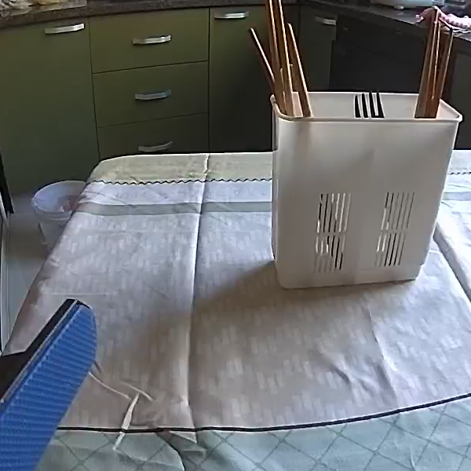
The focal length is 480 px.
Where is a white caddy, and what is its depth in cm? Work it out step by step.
Pixel: (364, 192)
Opposite edges: (272, 189), (443, 190)
Span in pixels = sqrt((443 - 272)**2 + (190 - 189)**2) = 171 px
Real span ~ 14.1 cm
Depth = focal length * real span / span in pixels = 480 * 14.1 / 171 = 39.6 cm
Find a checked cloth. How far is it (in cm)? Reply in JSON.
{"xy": [297, 459], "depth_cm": 26.4}
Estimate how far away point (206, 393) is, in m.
0.308
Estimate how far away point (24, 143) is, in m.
1.677
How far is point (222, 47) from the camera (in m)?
1.906
